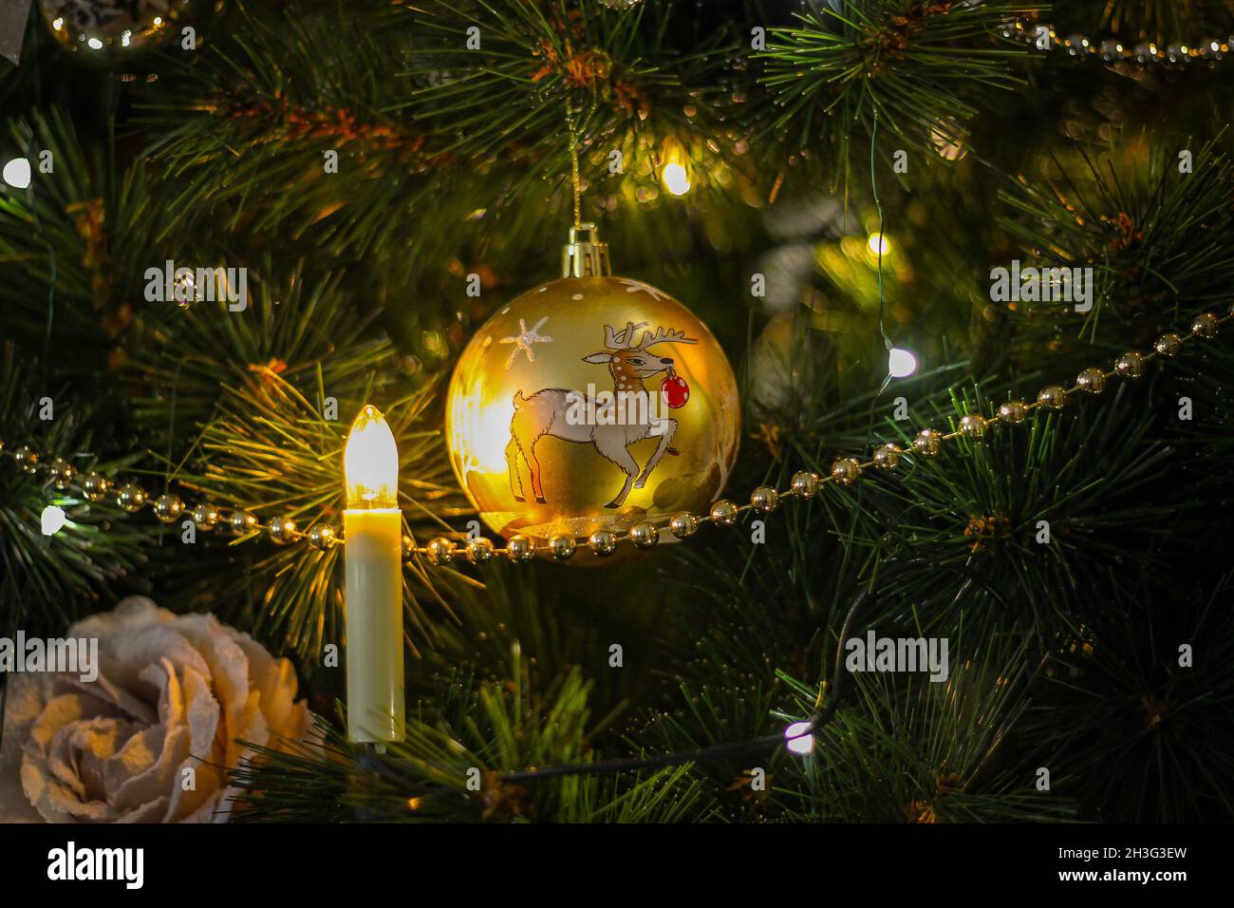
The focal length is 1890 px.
**Question:** I'm about to grab the gold christmas bauble. How wide is it (m)?
**Answer:** 0.09 m

**Question:** longest dimension the white candle
[m]
**Answer:** 0.09 m

**Question:** Between the gold christmas bauble at column 591, row 407 and the warm white light bulb at column 370, row 463, what's the distance (m)?
**Answer:** 0.08 m

